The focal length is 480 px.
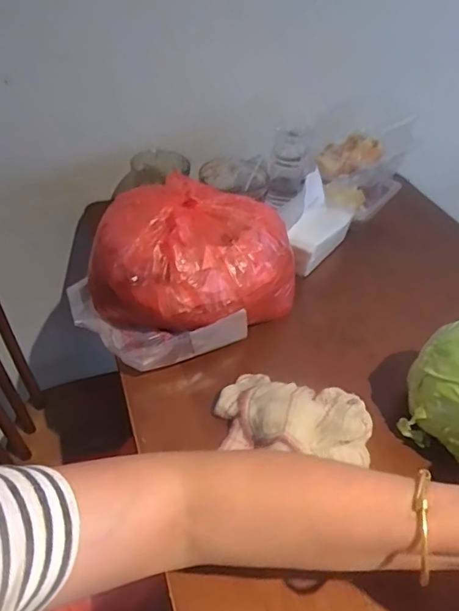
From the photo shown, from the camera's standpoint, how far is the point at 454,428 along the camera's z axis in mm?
433

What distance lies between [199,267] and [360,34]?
0.385m

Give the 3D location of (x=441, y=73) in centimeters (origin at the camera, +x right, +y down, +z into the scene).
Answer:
(34.0, -37.3, 77.5)

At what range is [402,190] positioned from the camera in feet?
2.606

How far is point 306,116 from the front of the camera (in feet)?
2.412

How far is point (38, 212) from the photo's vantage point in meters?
0.799

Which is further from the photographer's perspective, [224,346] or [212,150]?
[212,150]

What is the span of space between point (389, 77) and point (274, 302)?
43.0 centimetres

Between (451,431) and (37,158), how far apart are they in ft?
2.035

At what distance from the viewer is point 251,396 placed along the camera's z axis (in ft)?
1.579

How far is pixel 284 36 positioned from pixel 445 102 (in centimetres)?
43.2

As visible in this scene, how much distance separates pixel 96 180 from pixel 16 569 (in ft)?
2.052

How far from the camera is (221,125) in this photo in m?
0.689

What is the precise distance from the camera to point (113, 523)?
0.269 meters

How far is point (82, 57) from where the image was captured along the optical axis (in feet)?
1.410

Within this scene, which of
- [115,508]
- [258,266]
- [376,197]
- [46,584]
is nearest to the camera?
[46,584]

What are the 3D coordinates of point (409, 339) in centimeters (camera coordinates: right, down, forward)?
(23.2, 4.4, 62.2)

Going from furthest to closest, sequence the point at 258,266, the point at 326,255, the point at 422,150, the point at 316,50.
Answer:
the point at 422,150, the point at 326,255, the point at 316,50, the point at 258,266

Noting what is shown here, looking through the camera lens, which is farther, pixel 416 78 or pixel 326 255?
pixel 416 78

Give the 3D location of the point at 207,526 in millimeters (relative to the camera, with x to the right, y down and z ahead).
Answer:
(-13, 136, 298)

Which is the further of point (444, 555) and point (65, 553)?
point (444, 555)

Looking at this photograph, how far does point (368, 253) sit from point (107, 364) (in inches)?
22.82

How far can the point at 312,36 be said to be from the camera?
566 millimetres
